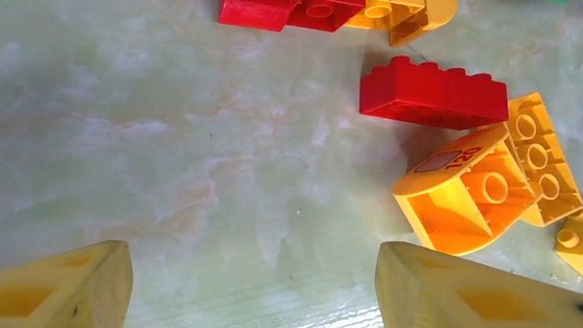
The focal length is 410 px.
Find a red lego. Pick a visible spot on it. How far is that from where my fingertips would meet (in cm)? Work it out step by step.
Where the fingertips would meet: at (253, 236), depth ~ 9.5 cm
Red lego: at (428, 95), depth ~ 18.7 cm
Forward = object depth - fingertip depth = 18.7 - 9.5 = 9.2 cm
Right of the fingertips ~ 8.1 cm
Down from the fingertips ~ -3.6 cm
Straight-line distance = sqrt(forward**2 + right**2 + down**2) = sqrt(9.2**2 + 8.1**2 + (-3.6)**2) = 12.8 cm
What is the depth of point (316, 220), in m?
0.192
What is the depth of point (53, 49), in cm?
17.5
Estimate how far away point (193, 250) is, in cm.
17.4
